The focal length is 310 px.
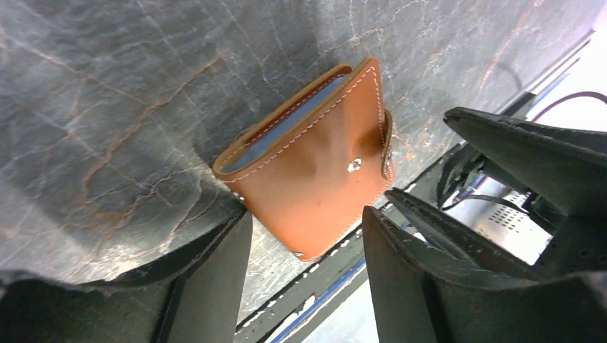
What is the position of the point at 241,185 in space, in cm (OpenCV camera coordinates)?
(-2.5, 0.5, 11.7)

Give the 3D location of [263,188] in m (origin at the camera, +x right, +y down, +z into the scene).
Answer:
(-0.018, 0.006, 0.124)

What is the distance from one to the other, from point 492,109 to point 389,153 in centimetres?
23.7

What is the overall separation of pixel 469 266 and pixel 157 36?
103 mm

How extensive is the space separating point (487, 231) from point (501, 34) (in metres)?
0.524

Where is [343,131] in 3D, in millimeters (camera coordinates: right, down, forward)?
(15, -17, 133)

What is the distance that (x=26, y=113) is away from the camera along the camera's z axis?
2.95 inches

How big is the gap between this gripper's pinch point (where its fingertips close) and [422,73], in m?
0.117

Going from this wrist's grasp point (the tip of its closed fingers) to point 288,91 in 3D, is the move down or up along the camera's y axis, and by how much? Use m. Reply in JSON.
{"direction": "up", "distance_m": 0.052}

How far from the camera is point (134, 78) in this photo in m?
0.087

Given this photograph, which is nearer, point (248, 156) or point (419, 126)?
point (248, 156)

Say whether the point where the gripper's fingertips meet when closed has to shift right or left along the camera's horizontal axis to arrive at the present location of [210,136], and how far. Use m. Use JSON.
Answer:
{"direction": "left", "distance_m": 0.034}

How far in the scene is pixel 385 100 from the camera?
18.0 centimetres

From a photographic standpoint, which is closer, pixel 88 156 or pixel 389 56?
pixel 88 156

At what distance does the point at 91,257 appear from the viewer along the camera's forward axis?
10.7 cm

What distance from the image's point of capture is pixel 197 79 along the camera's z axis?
9.9 centimetres

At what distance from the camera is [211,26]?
0.093m

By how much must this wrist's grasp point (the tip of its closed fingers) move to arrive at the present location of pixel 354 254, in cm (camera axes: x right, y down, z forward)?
(4.4, 5.7, 13.4)

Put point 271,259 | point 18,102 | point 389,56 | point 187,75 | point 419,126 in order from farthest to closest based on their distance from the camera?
point 419,126 → point 271,259 → point 389,56 → point 187,75 → point 18,102

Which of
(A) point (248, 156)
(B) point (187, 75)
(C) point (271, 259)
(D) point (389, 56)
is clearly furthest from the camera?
(C) point (271, 259)

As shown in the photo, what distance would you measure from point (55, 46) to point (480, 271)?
0.369 ft

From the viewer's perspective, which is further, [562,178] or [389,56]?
[389,56]

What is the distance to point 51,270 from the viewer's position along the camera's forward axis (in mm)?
100

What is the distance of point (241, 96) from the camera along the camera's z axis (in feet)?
0.372

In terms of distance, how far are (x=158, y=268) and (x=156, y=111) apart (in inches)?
1.90

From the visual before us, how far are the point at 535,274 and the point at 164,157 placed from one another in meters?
0.135

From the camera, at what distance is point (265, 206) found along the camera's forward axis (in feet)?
0.434
